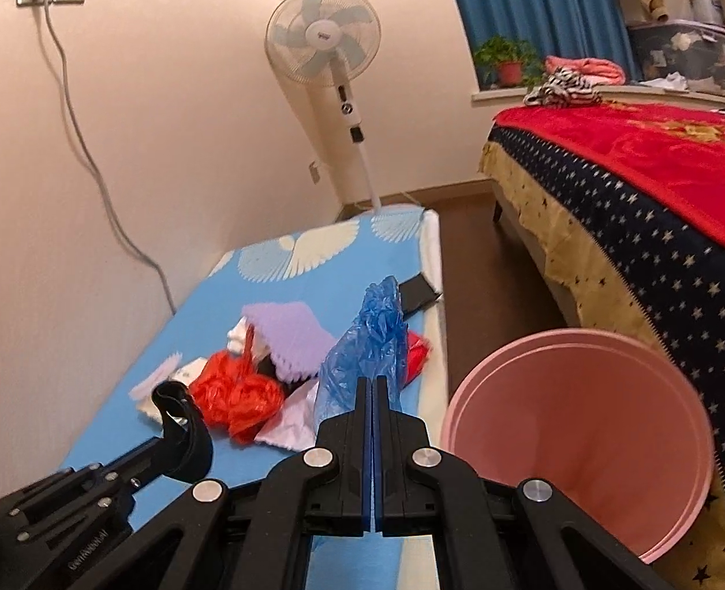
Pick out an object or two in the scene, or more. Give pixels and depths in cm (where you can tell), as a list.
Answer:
- standing fan (325, 45): 106.6 cm
- crumpled blue plastic bag (371, 345): 15.4 cm
- cable (100, 184)
- pink bin (579, 438): 35.1 cm

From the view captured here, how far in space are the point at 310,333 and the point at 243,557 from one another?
31.5 cm

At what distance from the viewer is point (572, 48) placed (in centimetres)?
154.9

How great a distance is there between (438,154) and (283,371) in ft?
5.04

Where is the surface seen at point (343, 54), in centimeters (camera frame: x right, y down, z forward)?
(-7.7, -93.2, 114.5)

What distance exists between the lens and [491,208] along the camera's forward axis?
1481 millimetres

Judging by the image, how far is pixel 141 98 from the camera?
20.58 inches

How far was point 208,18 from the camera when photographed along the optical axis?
28.37 inches

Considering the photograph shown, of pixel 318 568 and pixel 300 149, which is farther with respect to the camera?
pixel 300 149

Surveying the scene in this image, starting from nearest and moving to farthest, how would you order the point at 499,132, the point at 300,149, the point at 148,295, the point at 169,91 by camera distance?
the point at 148,295, the point at 169,91, the point at 499,132, the point at 300,149

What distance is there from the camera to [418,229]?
0.56m

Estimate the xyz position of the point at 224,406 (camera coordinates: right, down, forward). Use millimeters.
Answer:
(-130, 104, 305)

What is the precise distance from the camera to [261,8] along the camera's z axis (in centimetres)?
105.5

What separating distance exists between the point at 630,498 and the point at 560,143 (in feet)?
1.81

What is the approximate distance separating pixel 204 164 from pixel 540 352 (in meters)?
0.78

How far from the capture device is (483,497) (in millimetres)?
62

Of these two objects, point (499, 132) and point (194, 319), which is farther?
point (499, 132)

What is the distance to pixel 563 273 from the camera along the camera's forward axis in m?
0.55
